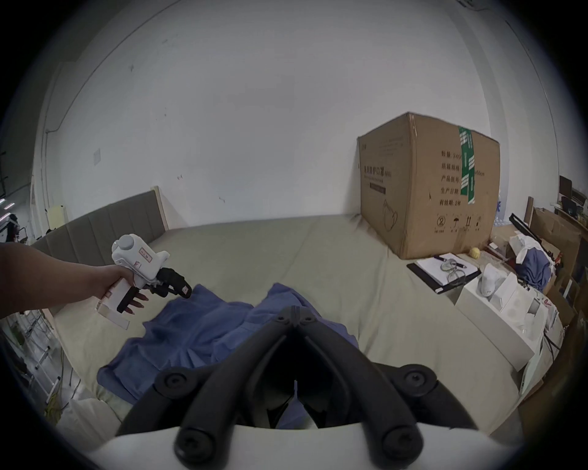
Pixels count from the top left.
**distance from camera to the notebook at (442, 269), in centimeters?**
41.7 centimeters, roughly.

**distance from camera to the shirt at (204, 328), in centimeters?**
30.3 centimeters, roughly.

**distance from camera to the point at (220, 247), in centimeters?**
77.7 centimeters, roughly.

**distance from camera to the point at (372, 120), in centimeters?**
87.4 centimeters, roughly.

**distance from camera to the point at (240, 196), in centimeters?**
112.2 centimeters, roughly.

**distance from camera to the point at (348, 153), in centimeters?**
97.6 centimeters, roughly.

